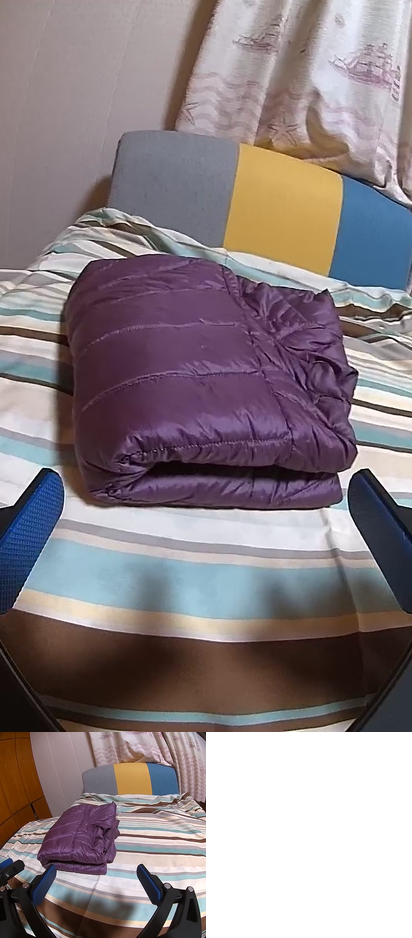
Q1. How far off is the headboard @ column 131, row 778 from whoever took this picture?
[a] 87.1 centimeters [b] 59.7 centimeters
A1. [a]

Q2. Which one is closer to the lens, the surface at column 46, row 800 or the surface at column 127, row 900, in this image?
[a] the surface at column 127, row 900 [b] the surface at column 46, row 800
A2. [a]

Q3. Tell me how far into the scene the surface at column 53, row 827 sits, measured from the camera.
[a] 31.6 centimeters [b] 61.2 centimeters
A3. [a]

Q4. what is distance of the surface at column 78, row 783 to the camera
[a] 59.4 centimeters [b] 12.7 centimeters [c] 128.4 centimeters [d] 27.5 centimeters
A4. [c]

Q5. I'm checking: the surface at column 62, row 851 further than 18 centimeters from the camera?
[a] No [b] Yes
A5. [b]

Q6. What distance separates the surface at column 106, row 914 from the camera?
[a] 22.0 centimeters [b] 15.6 centimeters [c] 11.0 centimeters [d] 7.8 centimeters
A6. [b]

